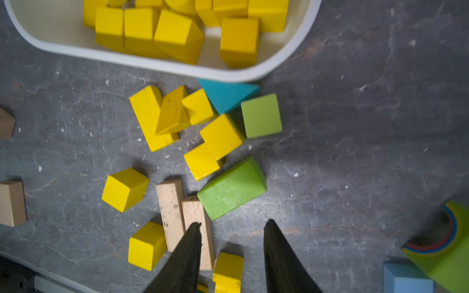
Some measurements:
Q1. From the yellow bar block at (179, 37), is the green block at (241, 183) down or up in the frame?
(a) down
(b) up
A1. a

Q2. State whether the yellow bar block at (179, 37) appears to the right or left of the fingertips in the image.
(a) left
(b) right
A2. a

